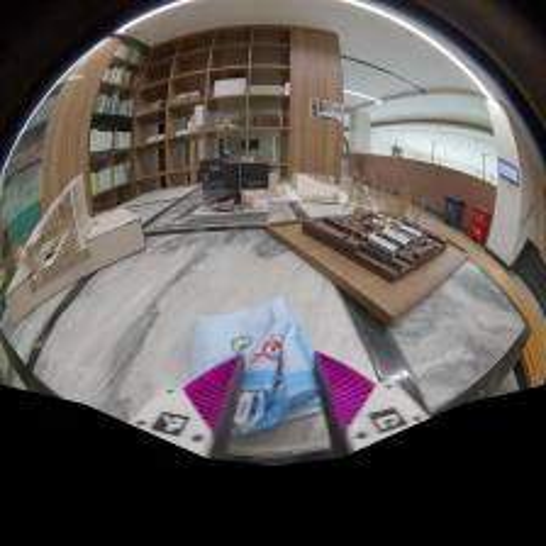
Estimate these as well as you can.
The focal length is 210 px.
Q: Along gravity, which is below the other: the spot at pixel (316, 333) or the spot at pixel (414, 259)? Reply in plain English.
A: Of the spot at pixel (316, 333) and the spot at pixel (414, 259), the spot at pixel (316, 333) is lower.
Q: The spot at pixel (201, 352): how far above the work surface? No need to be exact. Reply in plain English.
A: The spot at pixel (201, 352) is 2 centimeters above the work surface.
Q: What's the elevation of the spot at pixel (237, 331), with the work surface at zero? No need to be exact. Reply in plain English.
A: Relative to the work surface, the height of the spot at pixel (237, 331) is 2 centimeters.
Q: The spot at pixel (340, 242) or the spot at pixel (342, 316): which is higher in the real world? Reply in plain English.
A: Of the spot at pixel (340, 242) and the spot at pixel (342, 316), the spot at pixel (340, 242) is higher.
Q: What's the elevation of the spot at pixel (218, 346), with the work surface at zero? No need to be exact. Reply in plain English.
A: Measured up from the work surface, the spot at pixel (218, 346) is at 2 centimeters.
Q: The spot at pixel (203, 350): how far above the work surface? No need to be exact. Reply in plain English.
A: Measured up from the work surface, the spot at pixel (203, 350) is at 2 centimeters.
